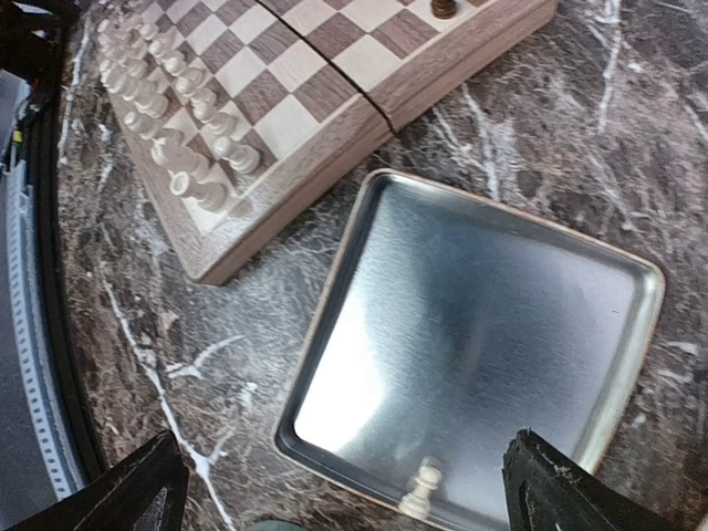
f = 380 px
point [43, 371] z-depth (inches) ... 11.2
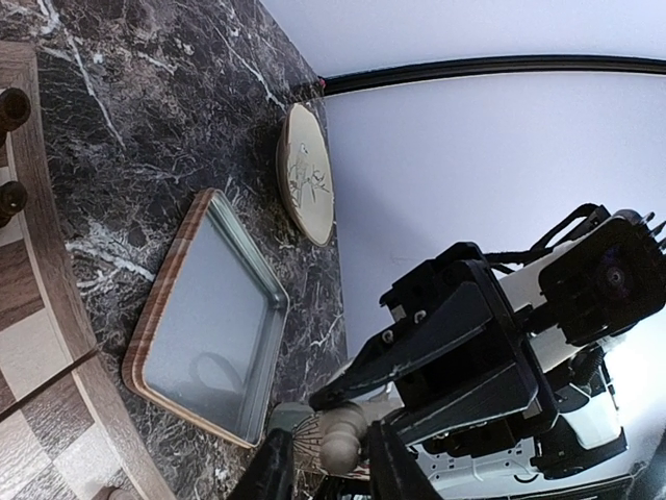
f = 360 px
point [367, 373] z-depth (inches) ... 4.3
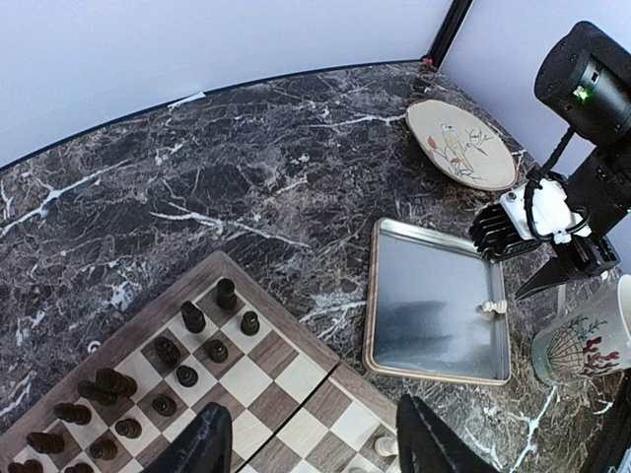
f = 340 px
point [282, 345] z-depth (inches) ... 10.3
